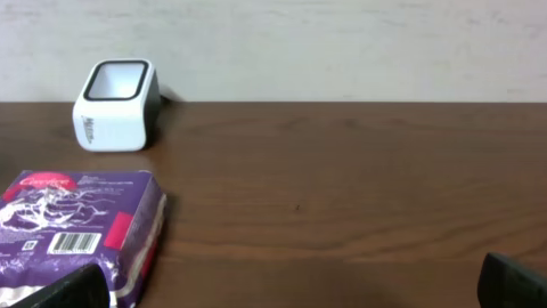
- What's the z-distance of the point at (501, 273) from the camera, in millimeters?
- 81 mm.
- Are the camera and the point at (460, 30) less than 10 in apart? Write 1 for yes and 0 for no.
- 0
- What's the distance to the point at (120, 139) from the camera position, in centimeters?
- 46.2 cm.
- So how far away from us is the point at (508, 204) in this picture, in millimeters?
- 373 mm.
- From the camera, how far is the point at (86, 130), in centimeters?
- 45.5 cm.
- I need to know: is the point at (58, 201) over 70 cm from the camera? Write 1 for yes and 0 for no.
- 0
